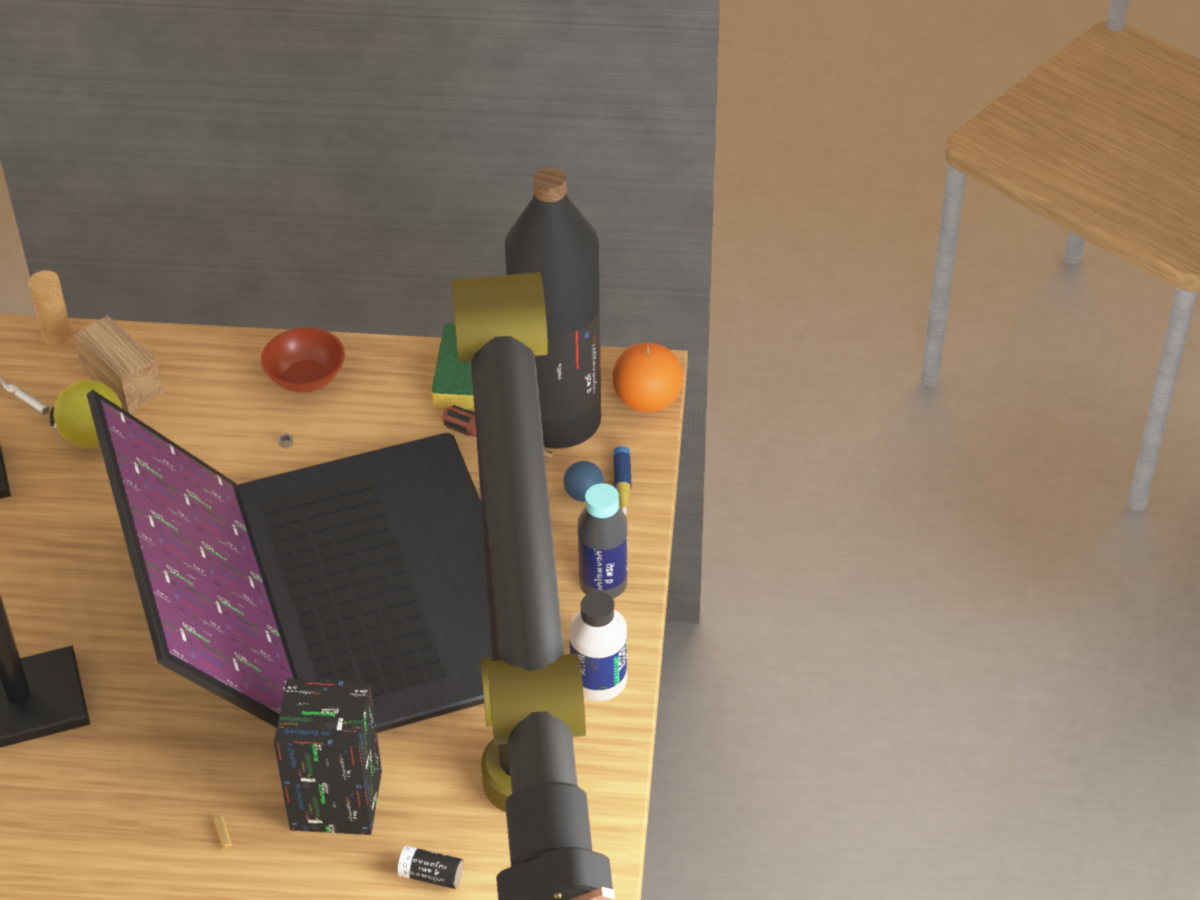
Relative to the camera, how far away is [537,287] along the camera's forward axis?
1.62m

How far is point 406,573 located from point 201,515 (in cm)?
19.8

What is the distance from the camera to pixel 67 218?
2810mm

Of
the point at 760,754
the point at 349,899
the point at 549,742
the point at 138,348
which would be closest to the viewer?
the point at 549,742

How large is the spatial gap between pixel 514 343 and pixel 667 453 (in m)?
0.70

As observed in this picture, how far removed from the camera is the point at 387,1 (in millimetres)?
2537

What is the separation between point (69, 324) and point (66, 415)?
0.18m

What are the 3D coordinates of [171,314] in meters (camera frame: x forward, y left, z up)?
(2.913, 0.536, 0.169)

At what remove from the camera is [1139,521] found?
3.39m

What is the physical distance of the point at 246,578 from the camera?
7.032ft

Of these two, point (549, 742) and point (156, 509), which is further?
point (156, 509)

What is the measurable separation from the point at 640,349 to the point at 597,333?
90mm

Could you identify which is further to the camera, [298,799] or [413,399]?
[413,399]

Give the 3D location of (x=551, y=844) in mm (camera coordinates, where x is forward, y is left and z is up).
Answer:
(1525, 32, -258)

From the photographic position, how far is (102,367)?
2.34 metres

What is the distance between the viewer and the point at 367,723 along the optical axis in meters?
1.95

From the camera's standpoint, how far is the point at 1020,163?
3.23m
